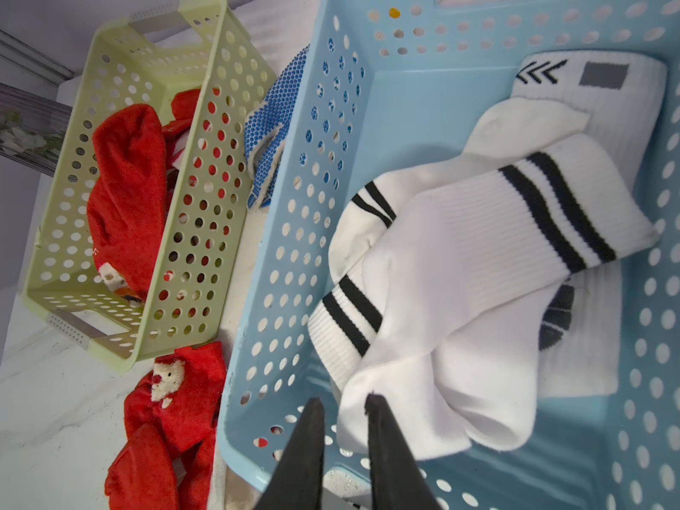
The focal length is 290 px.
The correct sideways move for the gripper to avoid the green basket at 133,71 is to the right.
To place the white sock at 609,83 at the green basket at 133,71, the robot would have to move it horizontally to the left in the image.
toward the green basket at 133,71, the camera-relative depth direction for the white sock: farther
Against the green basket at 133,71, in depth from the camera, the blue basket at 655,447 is closer.
